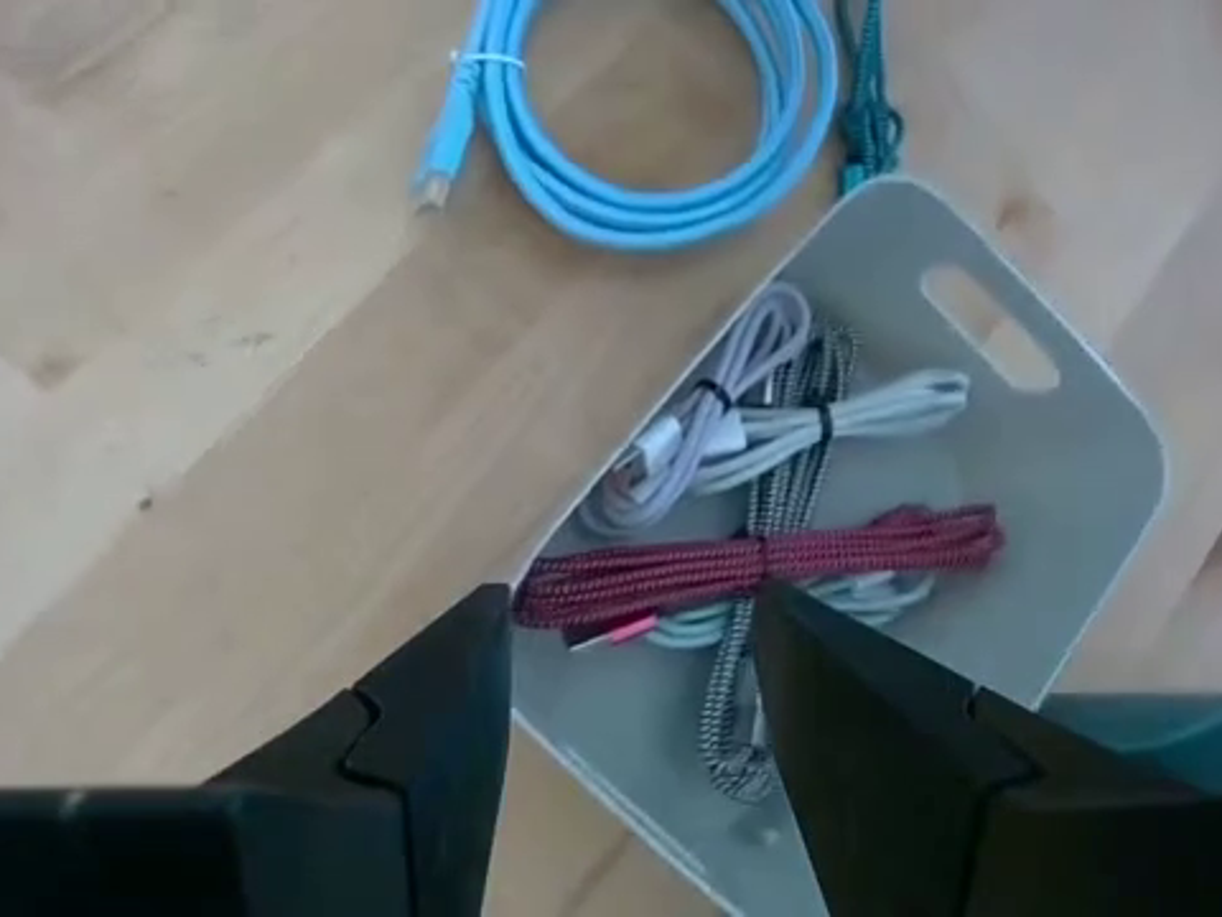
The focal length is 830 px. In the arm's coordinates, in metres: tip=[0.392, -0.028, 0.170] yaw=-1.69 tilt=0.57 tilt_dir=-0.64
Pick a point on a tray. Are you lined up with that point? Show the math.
Tray: pixel (1057, 485)
Going straight down, the gripper lands at: (427, 593)
Offset right in the picture ≈ 0.212 m
Offset up in the picture ≈ 0.036 m
Picture right, in the arm's axes = (cos(yaw), sin(yaw)) = (cos(-1.69), sin(-1.69)) = (-0.119, -0.993)
Picture up, in the arm's axes = (-sin(yaw), cos(yaw)) = (0.993, -0.119)
Move = offset right × picture right + offset up × picture up = 0.212 × (-0.119, -0.993) + 0.036 × (0.993, -0.119) = (0.011, -0.215) m
New position = tip + move = (0.392, -0.028) + (0.011, -0.215) = (0.403, -0.243) m
Length of the move = √(0.011² + (-0.215)²) = 0.215 m
Lined up (within 0.02 m)? 0.215 ≥ 0.02, so no
